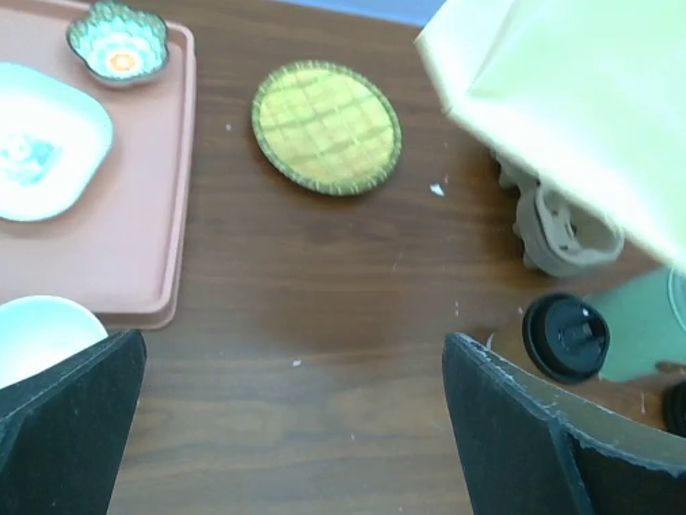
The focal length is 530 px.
> If this photo were cut into a left photo and a right photo, which one, right or left, would the lid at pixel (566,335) mostly fit into?
right
> Is the lid neither left of the centre nor in the exact middle of the photo?
yes
